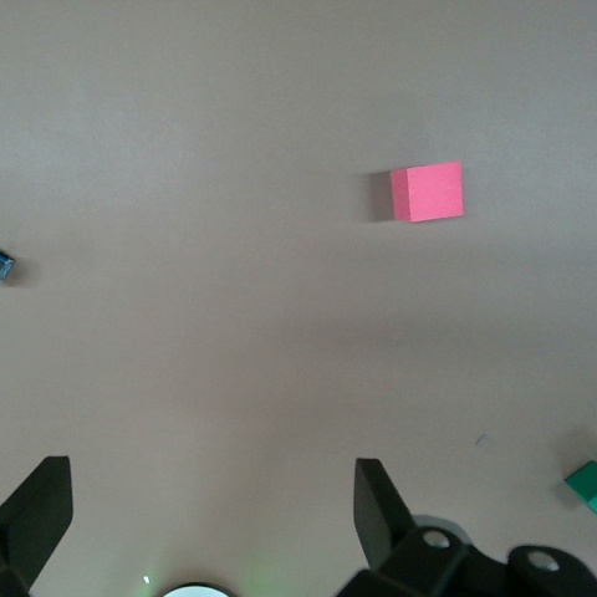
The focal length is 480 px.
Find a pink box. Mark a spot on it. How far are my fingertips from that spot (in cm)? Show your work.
Where the fingertips would meet: pixel (212, 486), depth ≈ 16.4 cm
Pink box: pixel (428, 192), depth ≈ 53.2 cm
Forward = object depth - fingertip depth = 53.2 - 16.4 = 36.8 cm
Right of the fingertips ≈ 21.6 cm
Down from the fingertips ≈ -18.6 cm
Total distance = sqrt(forward^2 + right^2 + down^2) = sqrt(36.8^2 + 21.6^2 + (-18.6)^2) = 46.5 cm
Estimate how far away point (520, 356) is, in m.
0.64
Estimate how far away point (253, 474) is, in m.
0.68
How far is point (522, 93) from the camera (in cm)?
56.4
